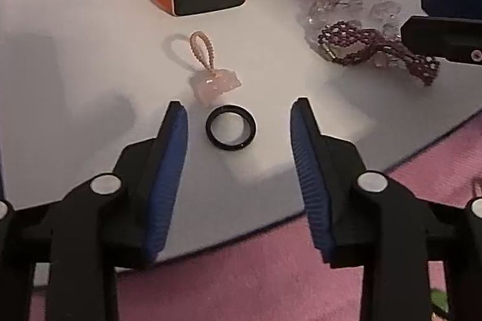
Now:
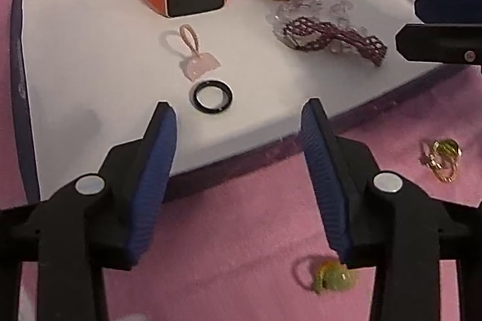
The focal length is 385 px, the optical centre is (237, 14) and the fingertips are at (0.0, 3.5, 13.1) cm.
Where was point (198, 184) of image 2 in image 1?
[213, 242]
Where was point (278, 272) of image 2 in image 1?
out of view
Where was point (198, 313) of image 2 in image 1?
out of view
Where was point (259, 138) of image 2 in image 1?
[287, 185]
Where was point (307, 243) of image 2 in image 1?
[341, 313]
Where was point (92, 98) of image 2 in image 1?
[77, 123]
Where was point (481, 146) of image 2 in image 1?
out of view
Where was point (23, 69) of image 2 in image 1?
out of view
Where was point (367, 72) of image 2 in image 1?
[415, 92]
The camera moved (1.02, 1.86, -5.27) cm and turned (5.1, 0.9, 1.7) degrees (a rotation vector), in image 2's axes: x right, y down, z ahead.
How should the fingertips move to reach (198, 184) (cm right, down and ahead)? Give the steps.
In image 1: (213, 242)
Lens distortion: too large to triangulate
Depth by eye ≈ 16.6 cm
Right of the camera ≈ -1.8 cm
Down from the camera ≈ 7.9 cm
From the fingertips = (right, down, depth) - fingertips = (-1.8, 7.9, 16.6) - (0.0, 3.5, 13.1) = (-1.8, 4.4, 3.5) cm
Between the fingers? no
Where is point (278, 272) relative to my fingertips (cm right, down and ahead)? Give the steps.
In image 1: out of view, so can't triangulate
Depth by eye ≈ 14.6 cm
Right of the camera ≈ 1.9 cm
Down from the camera ≈ 11.8 cm
From the fingertips = (right, down, depth) - fingertips = (1.9, 11.8, 14.6) - (0.0, 3.5, 13.1) = (1.9, 8.3, 1.5) cm
Between the fingers? no
